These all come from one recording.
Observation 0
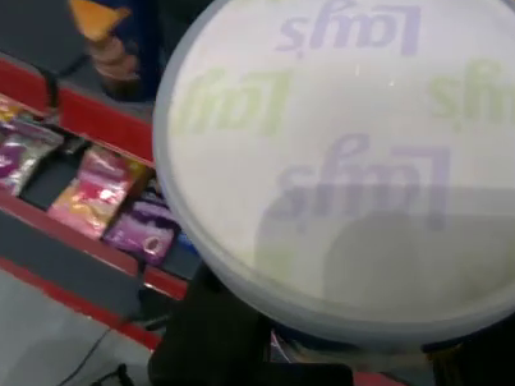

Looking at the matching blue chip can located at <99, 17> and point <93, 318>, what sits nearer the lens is the matching blue chip can located at <99, 17>.
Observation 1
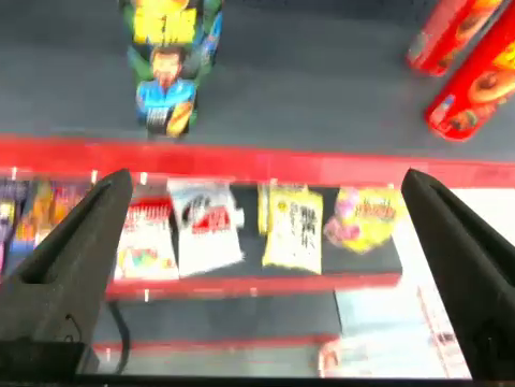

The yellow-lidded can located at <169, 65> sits 29.3 cm from the camera.
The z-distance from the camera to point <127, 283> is 68.6 cm.
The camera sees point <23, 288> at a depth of 7.5 cm.
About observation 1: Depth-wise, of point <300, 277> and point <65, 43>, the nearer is point <65, 43>.
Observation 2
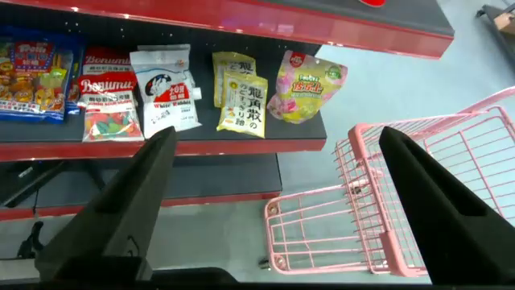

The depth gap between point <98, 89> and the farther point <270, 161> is 52.6 cm.
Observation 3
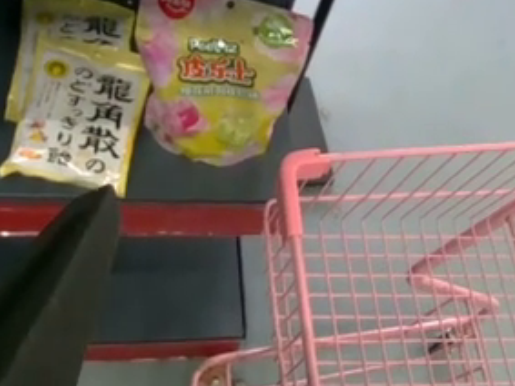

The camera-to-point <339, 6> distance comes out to 165.1 cm.
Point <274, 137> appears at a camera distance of 76.4 cm.
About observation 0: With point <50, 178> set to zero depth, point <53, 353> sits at 28.0 cm.
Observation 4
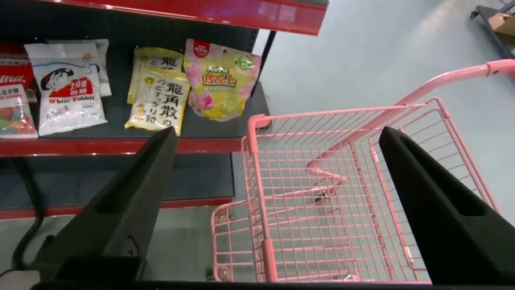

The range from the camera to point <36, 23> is 64.2 cm.
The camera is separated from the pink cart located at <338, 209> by 118.0 cm.
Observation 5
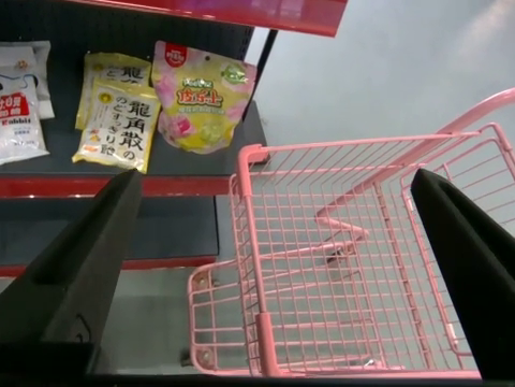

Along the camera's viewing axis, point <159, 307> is 101.6 cm out.
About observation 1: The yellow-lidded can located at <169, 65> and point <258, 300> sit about 92.4 cm from each other.
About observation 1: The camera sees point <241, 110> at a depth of 41.8 cm.
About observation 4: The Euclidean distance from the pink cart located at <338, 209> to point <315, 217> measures 11.6 cm.
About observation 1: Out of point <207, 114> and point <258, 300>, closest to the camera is point <207, 114>.
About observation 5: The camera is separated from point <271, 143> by 142.7 cm.
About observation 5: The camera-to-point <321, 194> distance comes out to 133.4 cm.
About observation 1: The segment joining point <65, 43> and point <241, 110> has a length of 24.2 cm.
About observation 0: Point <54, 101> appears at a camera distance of 41.7 cm.
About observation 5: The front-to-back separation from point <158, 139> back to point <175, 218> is 33.7 cm.
